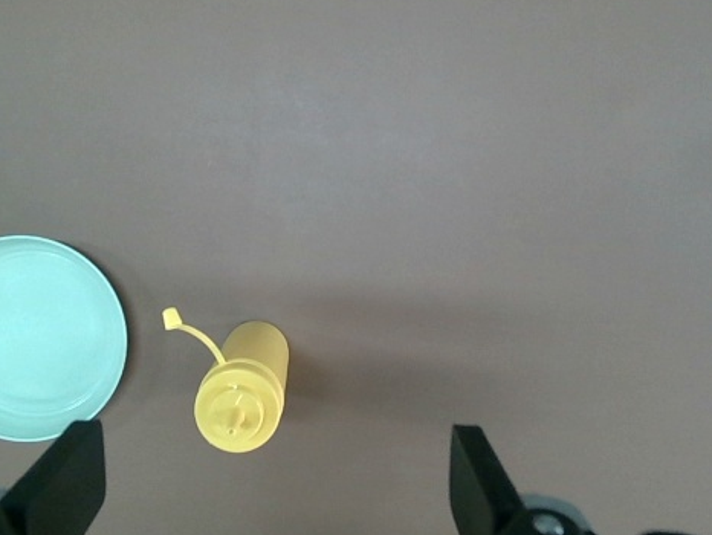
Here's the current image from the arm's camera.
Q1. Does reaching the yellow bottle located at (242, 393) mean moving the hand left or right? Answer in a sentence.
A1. Relative to my fingers, the yellow bottle located at (242, 393) is on my left.

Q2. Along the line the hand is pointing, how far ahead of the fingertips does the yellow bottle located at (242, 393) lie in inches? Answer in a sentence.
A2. Moving straight along its axis, the tool tip reaches the level of the yellow bottle located at (242, 393) after 9.4 inches.

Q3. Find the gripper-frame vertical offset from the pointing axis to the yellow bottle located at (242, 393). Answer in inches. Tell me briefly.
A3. It's 3.4 inches down in the gripper's frame.

